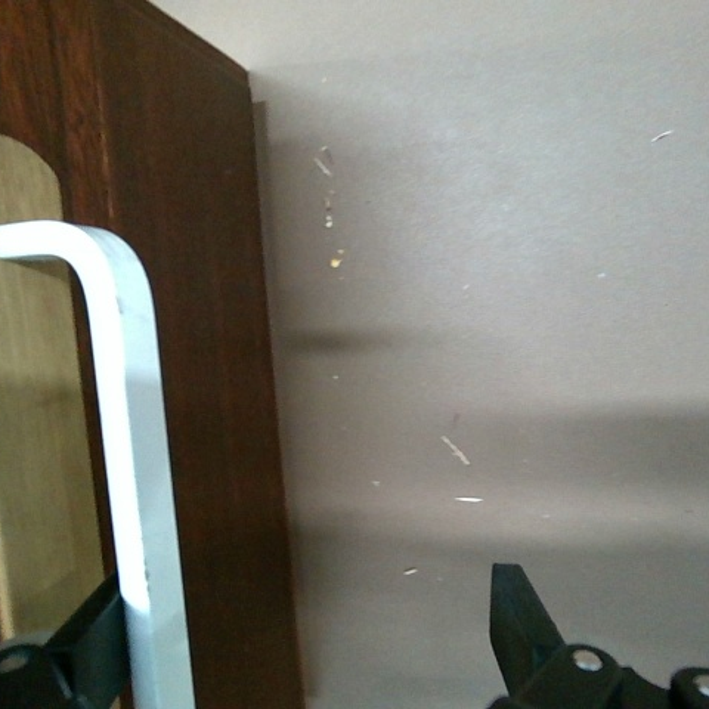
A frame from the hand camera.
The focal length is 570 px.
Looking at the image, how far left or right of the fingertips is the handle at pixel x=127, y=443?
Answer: 4 centimetres to the left
